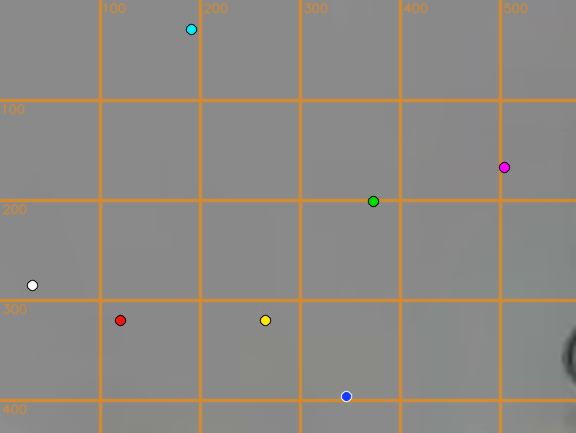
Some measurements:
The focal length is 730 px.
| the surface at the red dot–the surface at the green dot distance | 27.4 cm |
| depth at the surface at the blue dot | 71.5 cm |
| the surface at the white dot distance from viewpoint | 71.4 cm |
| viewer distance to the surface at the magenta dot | 69.7 cm |
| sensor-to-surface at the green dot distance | 70.3 cm |
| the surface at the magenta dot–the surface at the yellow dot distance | 26.7 cm |
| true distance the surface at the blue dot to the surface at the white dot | 33.3 cm |
